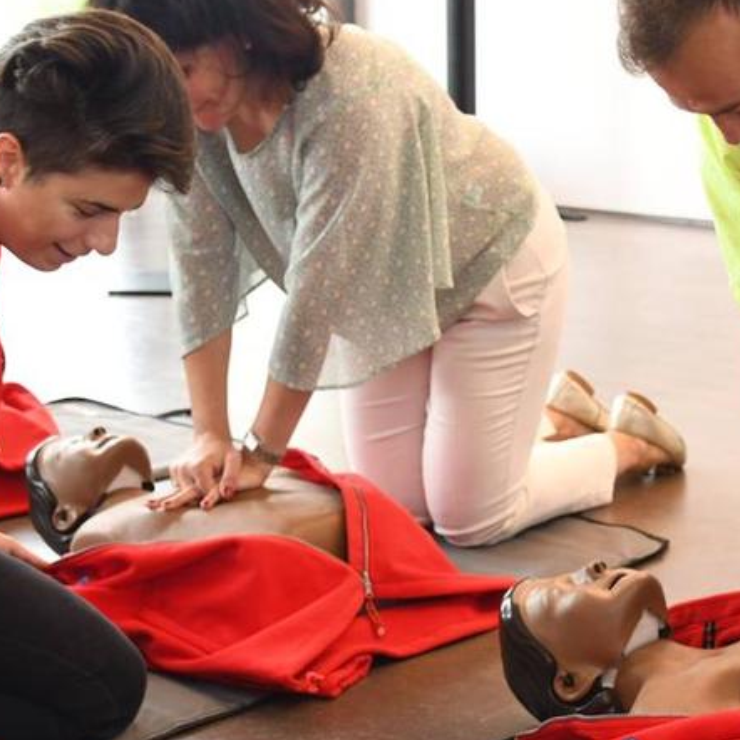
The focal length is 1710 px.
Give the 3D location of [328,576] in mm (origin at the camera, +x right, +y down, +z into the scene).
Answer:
(-60, 303, 2515)

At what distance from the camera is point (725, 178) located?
208 cm

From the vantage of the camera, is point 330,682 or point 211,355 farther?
point 211,355

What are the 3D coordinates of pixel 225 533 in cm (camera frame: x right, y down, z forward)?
(-21, 24, 253)

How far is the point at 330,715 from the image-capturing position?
90.4 inches

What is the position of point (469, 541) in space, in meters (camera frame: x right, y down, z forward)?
(0.18, 0.30, 3.03)

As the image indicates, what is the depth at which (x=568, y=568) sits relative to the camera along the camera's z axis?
290 centimetres

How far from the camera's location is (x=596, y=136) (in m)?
7.01

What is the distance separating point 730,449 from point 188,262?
132 cm

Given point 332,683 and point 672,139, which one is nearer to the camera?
point 332,683

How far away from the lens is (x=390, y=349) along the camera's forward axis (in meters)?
2.78

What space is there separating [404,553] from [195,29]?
2.78 ft

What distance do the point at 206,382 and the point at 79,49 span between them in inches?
43.7

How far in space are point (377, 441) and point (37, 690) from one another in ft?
3.61

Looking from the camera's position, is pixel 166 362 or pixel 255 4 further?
pixel 166 362

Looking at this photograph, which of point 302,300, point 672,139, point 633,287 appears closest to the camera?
point 302,300

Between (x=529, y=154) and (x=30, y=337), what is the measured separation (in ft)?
10.1

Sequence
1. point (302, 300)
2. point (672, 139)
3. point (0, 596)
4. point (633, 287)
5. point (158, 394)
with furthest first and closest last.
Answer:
1. point (672, 139)
2. point (633, 287)
3. point (158, 394)
4. point (302, 300)
5. point (0, 596)

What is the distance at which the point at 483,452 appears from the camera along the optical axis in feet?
9.74

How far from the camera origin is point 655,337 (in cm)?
466

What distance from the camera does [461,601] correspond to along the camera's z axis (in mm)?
2638

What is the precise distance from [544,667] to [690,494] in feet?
4.40

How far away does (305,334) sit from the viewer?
2.65 meters
